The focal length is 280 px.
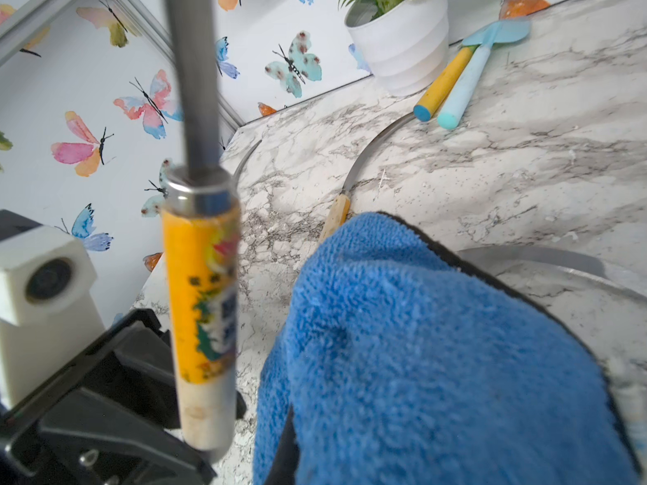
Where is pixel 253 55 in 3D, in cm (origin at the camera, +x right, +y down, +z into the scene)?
(-15.6, -38.3, 60.1)

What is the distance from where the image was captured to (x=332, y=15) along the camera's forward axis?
48.1cm

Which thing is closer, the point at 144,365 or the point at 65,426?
the point at 65,426

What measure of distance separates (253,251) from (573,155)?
0.386 m

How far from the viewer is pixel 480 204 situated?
270 millimetres

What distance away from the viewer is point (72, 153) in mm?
537

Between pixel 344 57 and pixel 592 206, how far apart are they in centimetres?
47.1

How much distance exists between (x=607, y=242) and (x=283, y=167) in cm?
43.5

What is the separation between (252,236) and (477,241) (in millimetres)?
327

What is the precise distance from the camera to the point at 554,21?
1.093ft

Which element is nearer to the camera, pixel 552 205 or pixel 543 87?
pixel 552 205

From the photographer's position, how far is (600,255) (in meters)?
0.202

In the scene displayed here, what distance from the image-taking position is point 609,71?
0.267 meters

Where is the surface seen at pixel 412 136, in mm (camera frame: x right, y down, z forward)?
(117, -131, 368)

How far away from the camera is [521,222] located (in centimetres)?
24.2

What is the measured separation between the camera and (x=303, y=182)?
0.454 m

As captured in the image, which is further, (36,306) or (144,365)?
(144,365)
